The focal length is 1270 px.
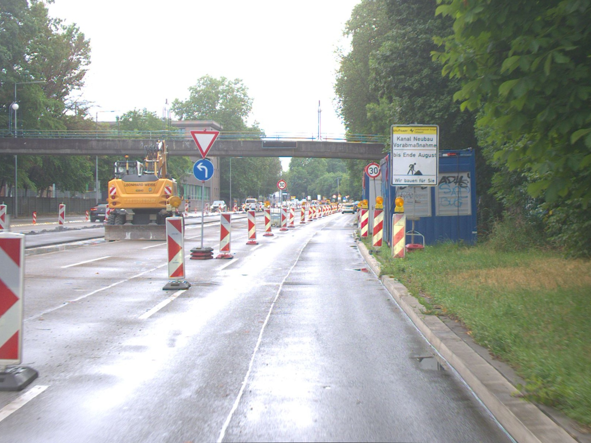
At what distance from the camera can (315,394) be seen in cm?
1036

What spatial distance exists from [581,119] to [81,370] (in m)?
4.99

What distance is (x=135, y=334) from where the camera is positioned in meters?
14.8

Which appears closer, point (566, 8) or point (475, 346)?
point (566, 8)

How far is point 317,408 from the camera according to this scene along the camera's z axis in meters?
9.62

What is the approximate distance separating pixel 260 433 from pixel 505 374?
286cm

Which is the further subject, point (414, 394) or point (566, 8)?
point (566, 8)

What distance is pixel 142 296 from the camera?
68.2 feet

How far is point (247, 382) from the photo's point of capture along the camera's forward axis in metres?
11.1

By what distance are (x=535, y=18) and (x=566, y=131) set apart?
1.58m

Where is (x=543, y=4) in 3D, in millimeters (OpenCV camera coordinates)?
(2204, -1916, 11234)

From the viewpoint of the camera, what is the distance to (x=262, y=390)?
10590 millimetres

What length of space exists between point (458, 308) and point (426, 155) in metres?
17.7

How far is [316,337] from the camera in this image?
14766 mm

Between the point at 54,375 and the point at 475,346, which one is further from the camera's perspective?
the point at 475,346

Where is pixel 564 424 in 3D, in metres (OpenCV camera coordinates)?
(1.77, 1.33, 8.31)

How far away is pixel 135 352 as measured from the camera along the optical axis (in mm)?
13028

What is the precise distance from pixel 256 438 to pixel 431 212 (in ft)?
90.6

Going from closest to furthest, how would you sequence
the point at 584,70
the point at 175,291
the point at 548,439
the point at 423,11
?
the point at 548,439
the point at 584,70
the point at 175,291
the point at 423,11

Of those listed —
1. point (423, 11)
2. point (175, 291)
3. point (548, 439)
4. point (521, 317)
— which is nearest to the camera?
point (548, 439)

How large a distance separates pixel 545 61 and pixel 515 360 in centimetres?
263

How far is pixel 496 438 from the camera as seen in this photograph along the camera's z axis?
8.33m

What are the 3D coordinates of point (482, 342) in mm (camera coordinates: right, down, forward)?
(1936, 1236, 13055)
